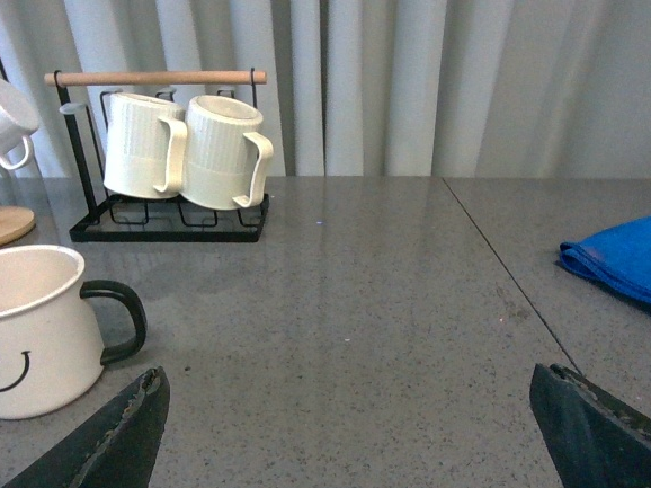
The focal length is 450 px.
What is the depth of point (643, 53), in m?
0.65
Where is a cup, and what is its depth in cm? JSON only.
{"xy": [20, 338], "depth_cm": 26.1}
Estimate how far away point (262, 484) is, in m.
0.25
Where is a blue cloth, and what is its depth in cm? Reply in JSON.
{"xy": [621, 256], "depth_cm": 42.3}
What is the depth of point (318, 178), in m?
0.73
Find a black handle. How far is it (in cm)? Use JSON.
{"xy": [92, 287], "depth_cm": 29.1}
